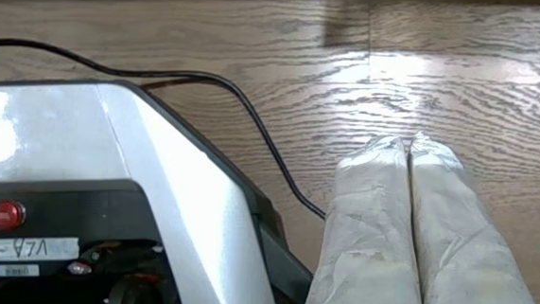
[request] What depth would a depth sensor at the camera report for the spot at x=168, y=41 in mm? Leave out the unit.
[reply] 837
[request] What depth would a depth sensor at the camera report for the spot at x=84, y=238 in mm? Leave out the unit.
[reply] 590
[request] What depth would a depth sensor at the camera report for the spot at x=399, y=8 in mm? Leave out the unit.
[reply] 791
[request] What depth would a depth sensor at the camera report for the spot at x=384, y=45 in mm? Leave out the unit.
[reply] 793
